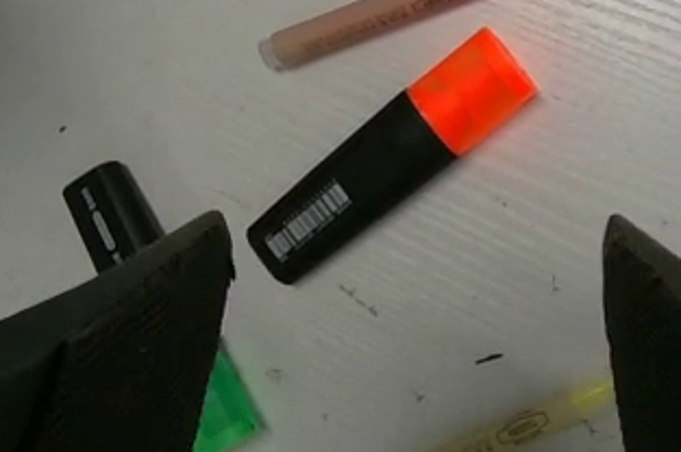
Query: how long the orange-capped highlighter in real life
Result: 10.4 cm
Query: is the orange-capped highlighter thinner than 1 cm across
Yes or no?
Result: No
